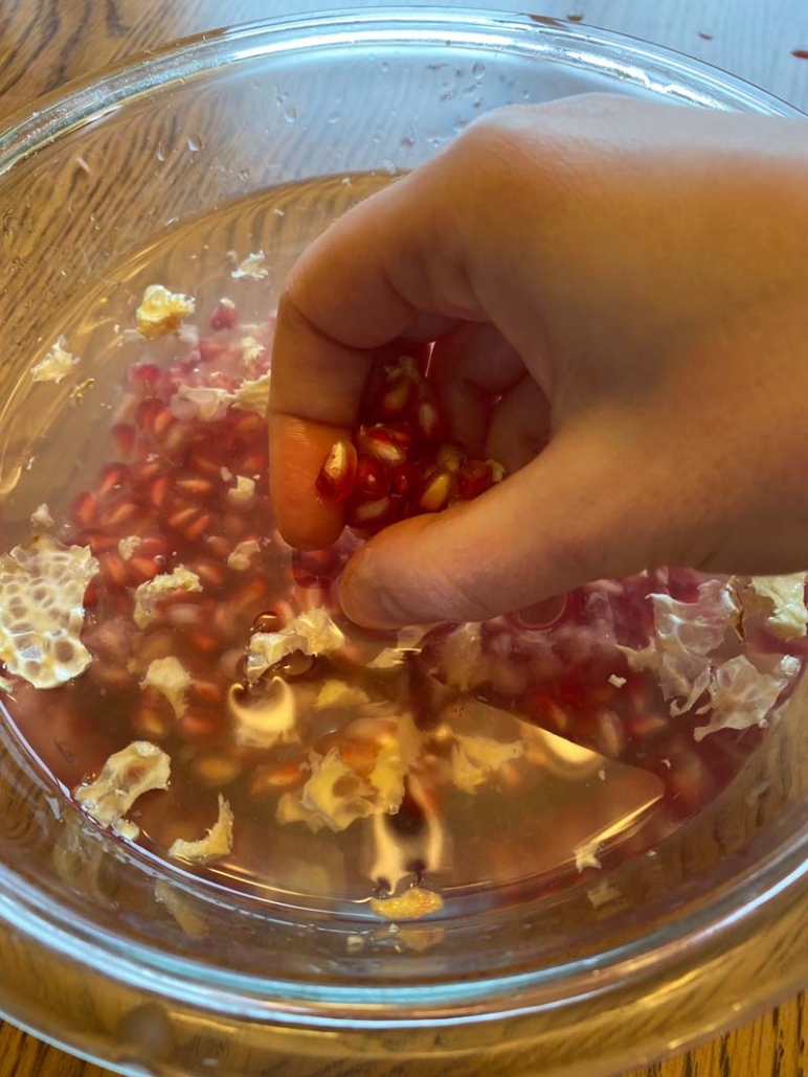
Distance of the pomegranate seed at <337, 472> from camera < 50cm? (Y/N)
Y
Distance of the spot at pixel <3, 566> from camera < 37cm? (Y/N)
Y
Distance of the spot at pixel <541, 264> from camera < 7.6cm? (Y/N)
N
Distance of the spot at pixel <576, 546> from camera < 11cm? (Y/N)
N
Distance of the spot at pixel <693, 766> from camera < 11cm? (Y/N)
N
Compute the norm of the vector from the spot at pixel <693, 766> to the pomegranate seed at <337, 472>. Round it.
about 8cm
